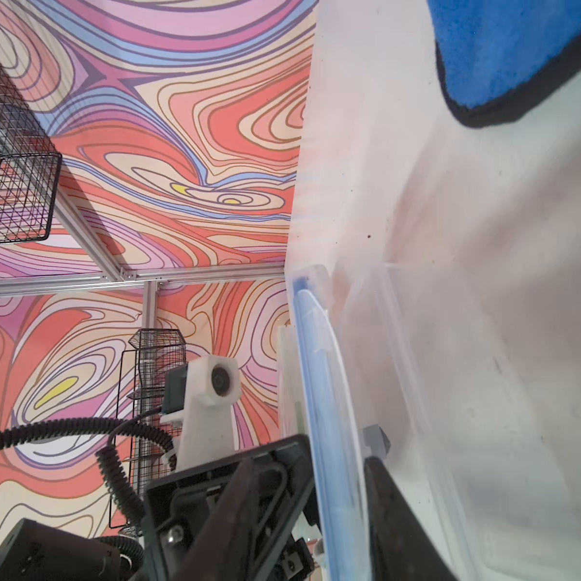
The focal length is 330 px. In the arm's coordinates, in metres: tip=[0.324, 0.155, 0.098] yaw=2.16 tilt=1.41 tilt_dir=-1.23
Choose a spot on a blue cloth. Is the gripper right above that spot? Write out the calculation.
Blue cloth: at (499, 39)
Where the gripper would land: (569, 444)
Gap right in the image ≈ -0.035 m
Gap up in the image ≈ 0.127 m
Image right, in the arm's axes = (cos(yaw), sin(yaw)) = (cos(2.16), sin(2.16)) = (-0.556, 0.831)
Image up, in the arm's axes = (-sin(yaw), cos(yaw)) = (-0.831, -0.556)
Move = gap right * image right + gap up * image up = -0.035 * (-0.556, 0.831) + 0.127 * (-0.831, -0.556) = (-0.086, -0.100) m
Target = tip + move = (0.324, 0.155) + (-0.086, -0.100) = (0.238, 0.055) m
Length of the move = sqrt((-0.086)^2 + (-0.100)^2) = 0.132 m
Lined up (within 0.02 m)? 0.132 >= 0.02, so no
